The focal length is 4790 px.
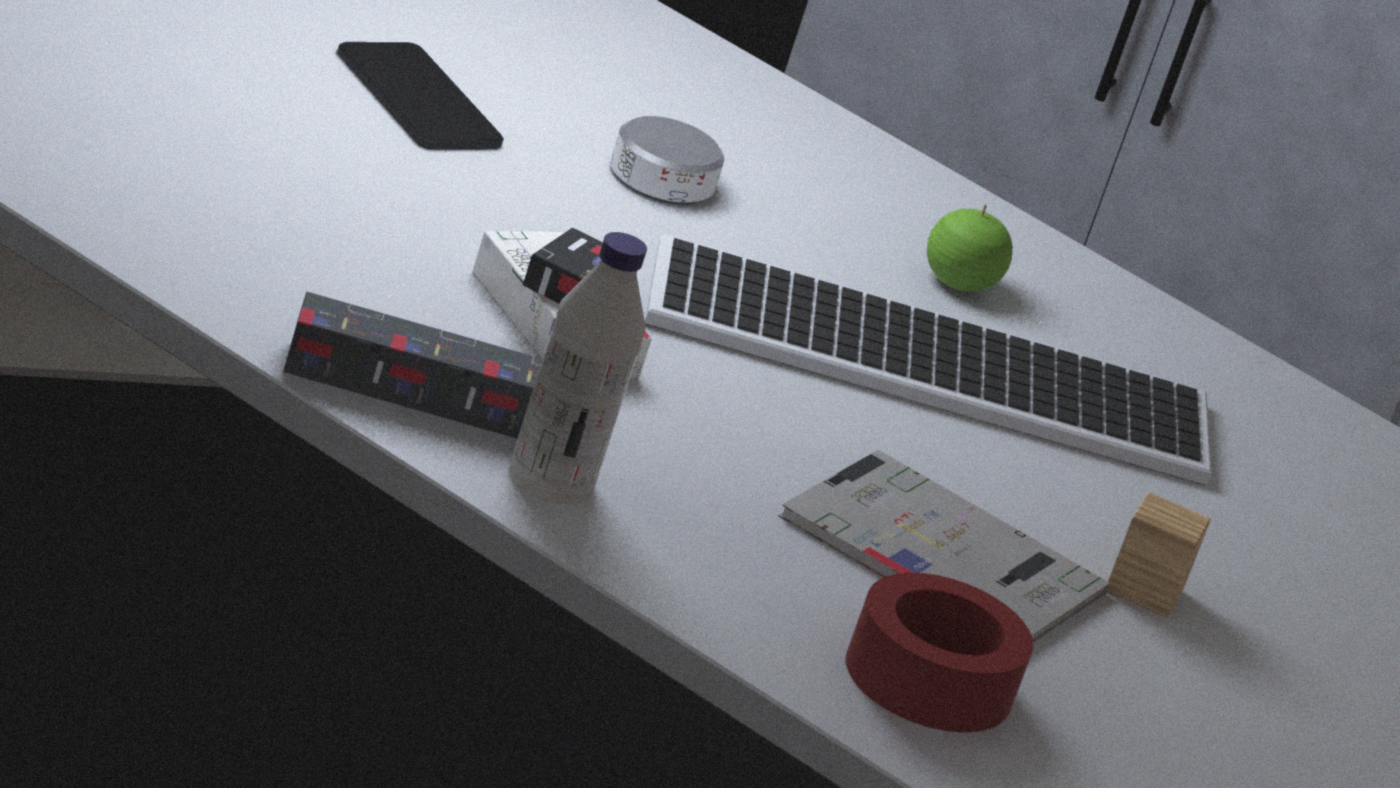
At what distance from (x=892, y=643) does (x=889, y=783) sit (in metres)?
0.10

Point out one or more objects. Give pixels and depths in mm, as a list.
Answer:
- keyboard (930,359): 3561 mm

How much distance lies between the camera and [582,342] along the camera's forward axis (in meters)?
3.20

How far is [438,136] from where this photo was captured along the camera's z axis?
3.67 m

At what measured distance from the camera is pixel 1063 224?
15.630 feet

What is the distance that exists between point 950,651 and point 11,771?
1.29 meters

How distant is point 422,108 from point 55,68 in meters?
0.29

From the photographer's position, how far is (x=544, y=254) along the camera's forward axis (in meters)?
3.43

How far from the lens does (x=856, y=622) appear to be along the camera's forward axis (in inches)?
127.23

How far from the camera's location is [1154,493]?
11.534 ft

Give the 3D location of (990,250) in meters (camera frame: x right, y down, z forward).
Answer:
(0.223, -0.110, 3.679)

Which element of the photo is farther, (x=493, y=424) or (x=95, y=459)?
(x=95, y=459)

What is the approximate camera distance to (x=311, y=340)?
3290 millimetres

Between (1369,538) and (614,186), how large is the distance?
640 millimetres

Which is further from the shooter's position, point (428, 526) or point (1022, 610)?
point (428, 526)

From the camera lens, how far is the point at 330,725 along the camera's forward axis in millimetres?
4450

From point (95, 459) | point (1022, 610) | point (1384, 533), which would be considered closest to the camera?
point (1022, 610)

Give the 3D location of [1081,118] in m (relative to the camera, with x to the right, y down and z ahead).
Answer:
(0.376, -0.271, 4.717)
